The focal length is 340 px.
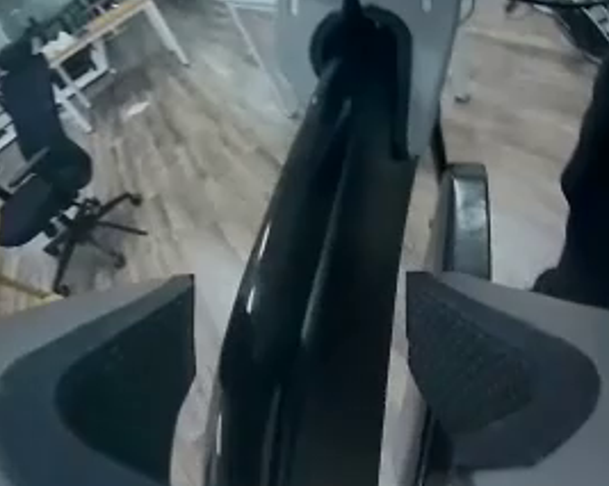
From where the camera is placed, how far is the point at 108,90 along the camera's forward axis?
311.4 cm

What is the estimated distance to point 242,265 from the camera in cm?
133.3

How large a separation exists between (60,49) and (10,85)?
1.119 m

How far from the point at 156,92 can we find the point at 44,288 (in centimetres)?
174.8

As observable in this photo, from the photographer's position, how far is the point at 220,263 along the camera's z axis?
1.377 meters

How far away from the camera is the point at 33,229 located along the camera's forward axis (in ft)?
4.291

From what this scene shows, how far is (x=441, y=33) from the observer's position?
0.131 m

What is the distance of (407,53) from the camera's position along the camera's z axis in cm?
14.4

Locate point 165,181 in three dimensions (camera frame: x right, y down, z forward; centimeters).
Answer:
(-76.6, -30.5, 181.7)

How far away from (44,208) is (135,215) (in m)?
0.490

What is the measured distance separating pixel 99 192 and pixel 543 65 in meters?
2.663

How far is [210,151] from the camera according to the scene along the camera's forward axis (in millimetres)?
1799

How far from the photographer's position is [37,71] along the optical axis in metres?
1.201

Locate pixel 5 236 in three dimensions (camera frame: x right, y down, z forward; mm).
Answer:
(-1283, 73, 1273)

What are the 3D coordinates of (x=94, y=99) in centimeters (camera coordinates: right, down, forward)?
(-228.9, -138.7, 313.4)

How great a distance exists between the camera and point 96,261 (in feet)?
5.464
